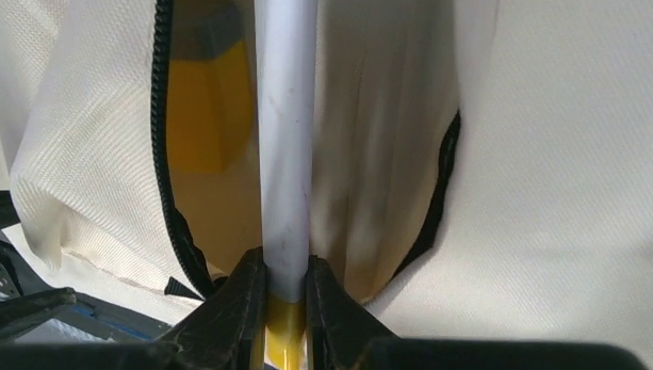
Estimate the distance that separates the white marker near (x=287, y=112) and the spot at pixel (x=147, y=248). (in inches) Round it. ~3 inches
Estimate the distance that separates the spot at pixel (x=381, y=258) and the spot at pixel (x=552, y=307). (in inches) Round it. ~2 inches
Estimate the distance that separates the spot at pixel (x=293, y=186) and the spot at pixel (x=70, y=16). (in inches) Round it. ~2 inches
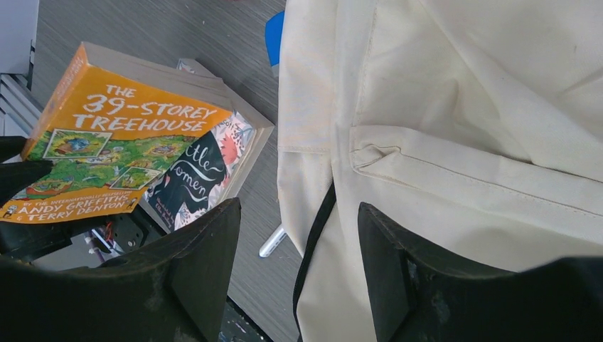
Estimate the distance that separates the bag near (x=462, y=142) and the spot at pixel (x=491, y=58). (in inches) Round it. ~2 inches
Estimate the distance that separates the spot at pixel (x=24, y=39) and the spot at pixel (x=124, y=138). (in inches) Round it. ~18 inches
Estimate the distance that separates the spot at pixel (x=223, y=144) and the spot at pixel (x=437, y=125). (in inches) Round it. ~8 inches
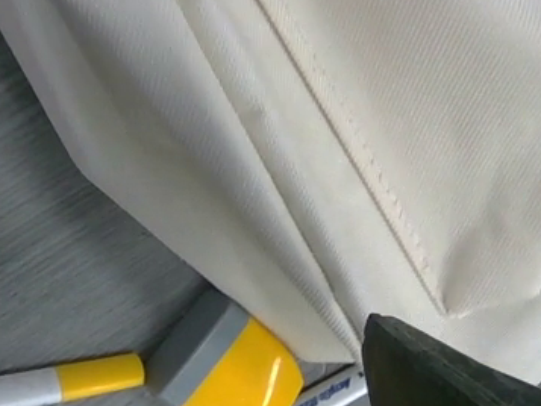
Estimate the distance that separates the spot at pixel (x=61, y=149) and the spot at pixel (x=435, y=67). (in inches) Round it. ~5 inches
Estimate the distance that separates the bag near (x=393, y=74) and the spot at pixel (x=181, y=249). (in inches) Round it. ~3 inches
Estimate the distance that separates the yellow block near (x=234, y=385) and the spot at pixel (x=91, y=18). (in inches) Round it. ~6 inches
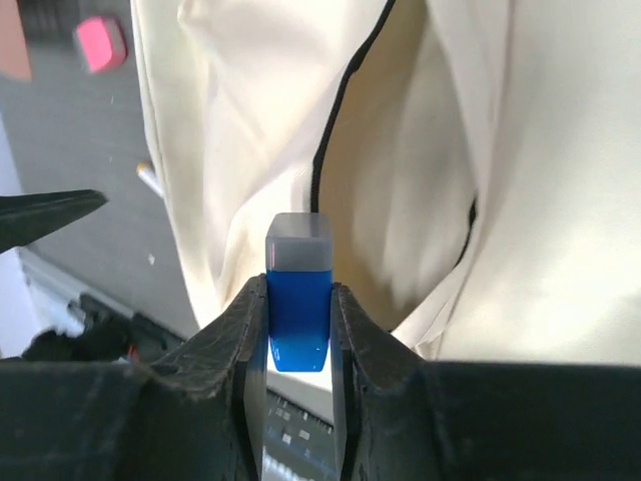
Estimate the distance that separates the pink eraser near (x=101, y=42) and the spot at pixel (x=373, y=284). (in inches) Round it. ~14 inches
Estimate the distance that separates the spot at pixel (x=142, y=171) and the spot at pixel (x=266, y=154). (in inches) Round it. ~11 inches
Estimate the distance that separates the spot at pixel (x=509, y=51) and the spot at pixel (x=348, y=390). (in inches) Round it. ~6 inches
